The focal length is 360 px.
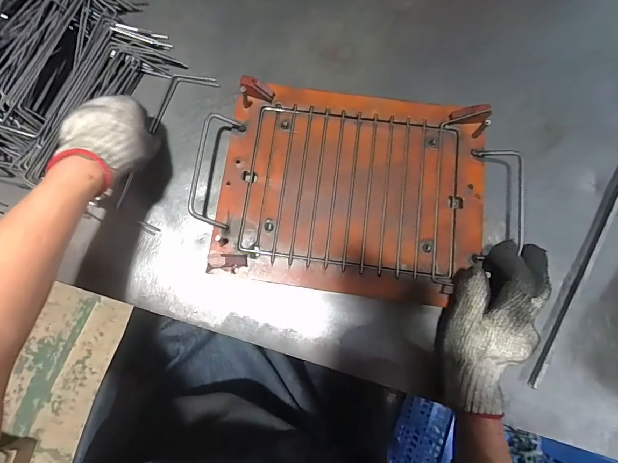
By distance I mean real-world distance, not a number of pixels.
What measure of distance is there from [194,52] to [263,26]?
3.96 inches

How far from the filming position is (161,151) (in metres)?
0.435

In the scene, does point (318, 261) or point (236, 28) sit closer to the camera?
point (318, 261)

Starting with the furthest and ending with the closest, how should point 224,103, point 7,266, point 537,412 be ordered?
point 224,103 → point 537,412 → point 7,266

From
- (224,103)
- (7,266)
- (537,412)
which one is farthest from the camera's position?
(224,103)

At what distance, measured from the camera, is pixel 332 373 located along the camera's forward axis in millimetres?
543

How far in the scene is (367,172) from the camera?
1.449 ft

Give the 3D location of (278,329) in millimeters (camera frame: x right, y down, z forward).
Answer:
(-35, 111, 408)

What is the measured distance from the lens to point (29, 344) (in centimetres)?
102.8

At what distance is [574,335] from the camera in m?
0.422

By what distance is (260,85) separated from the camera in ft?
1.436

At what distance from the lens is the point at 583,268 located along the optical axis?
440 mm

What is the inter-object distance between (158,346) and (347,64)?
1.521 ft

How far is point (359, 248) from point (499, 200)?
0.189 meters

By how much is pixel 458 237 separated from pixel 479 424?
0.633 feet

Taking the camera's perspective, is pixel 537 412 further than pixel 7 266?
Yes

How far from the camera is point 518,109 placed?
0.497 metres

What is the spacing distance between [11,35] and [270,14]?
0.325 metres

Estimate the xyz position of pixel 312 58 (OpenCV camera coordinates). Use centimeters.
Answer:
(0.4, -23.5, 49.4)

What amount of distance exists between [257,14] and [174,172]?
0.251m

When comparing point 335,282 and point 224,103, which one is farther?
point 224,103

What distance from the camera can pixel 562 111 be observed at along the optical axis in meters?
0.501

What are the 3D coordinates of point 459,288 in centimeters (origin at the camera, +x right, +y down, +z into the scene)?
(15.1, 5.8, 37.7)
